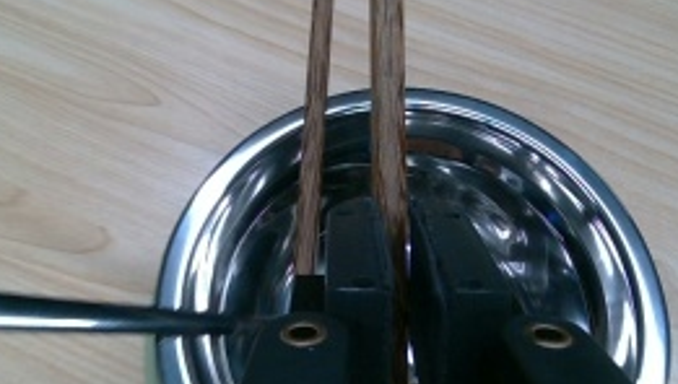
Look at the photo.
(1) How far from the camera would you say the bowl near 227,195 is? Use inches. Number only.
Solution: 6.6
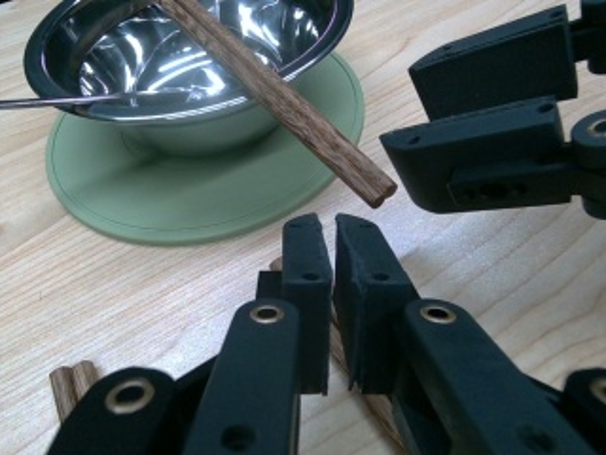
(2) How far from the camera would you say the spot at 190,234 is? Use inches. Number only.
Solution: 6.4
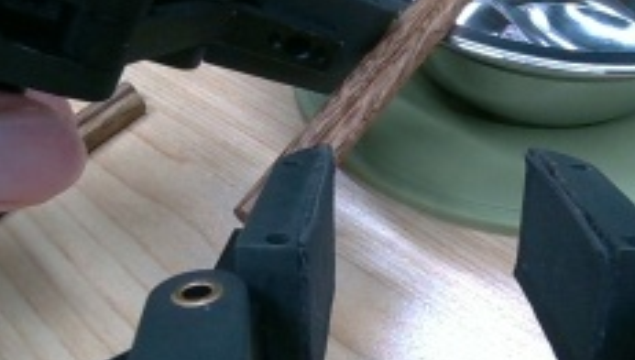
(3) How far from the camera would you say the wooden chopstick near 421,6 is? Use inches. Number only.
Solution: 5.2
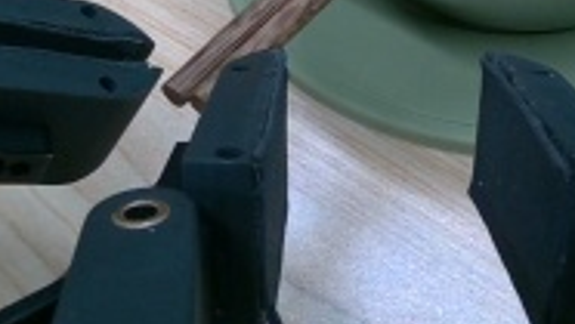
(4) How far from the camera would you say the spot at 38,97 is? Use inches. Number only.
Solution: 3.7
